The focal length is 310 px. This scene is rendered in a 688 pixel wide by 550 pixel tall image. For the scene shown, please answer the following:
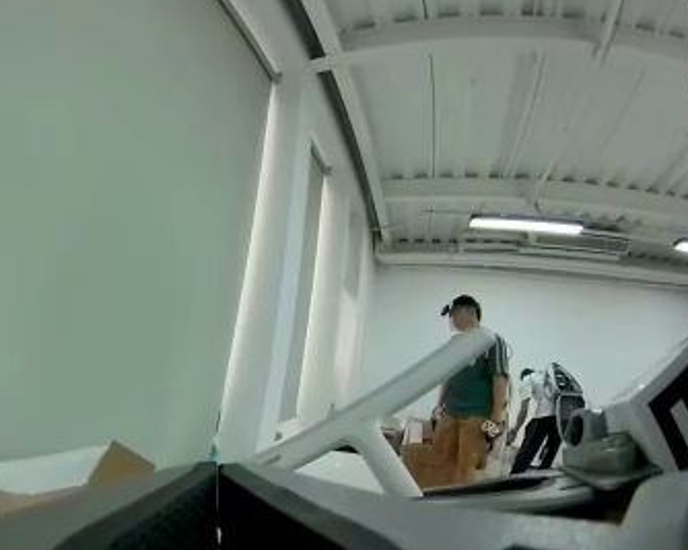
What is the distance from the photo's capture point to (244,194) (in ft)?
4.369

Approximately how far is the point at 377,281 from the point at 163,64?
3.600 metres

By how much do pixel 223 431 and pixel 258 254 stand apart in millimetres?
822

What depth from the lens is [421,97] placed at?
7.394 feet

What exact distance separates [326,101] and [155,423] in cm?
206.8

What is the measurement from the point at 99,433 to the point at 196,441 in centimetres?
51.7

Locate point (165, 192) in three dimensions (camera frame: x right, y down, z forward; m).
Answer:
(-0.529, -0.276, 0.850)

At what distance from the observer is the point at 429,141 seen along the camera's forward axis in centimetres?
272.2

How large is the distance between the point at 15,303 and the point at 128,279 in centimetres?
32.9

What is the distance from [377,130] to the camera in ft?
8.576

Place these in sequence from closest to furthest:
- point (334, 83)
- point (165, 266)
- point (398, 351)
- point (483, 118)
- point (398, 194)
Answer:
1. point (165, 266)
2. point (334, 83)
3. point (483, 118)
4. point (398, 194)
5. point (398, 351)

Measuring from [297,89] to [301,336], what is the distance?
154.3 centimetres

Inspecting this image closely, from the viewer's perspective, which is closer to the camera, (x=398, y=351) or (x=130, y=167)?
(x=130, y=167)

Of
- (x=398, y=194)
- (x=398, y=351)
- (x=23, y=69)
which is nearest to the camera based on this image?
(x=23, y=69)

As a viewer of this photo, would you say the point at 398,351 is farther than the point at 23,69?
Yes

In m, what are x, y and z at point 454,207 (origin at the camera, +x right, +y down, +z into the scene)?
(1.199, -0.728, 3.554)

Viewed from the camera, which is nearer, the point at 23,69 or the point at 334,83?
the point at 23,69

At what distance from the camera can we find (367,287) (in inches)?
141.68

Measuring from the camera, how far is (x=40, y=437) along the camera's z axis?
405mm

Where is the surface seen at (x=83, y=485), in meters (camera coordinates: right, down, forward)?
(-0.417, 0.367, 0.327)

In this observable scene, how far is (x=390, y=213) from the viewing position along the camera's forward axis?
376.2 cm

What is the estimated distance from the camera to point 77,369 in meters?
0.528

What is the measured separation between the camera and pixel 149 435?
768mm
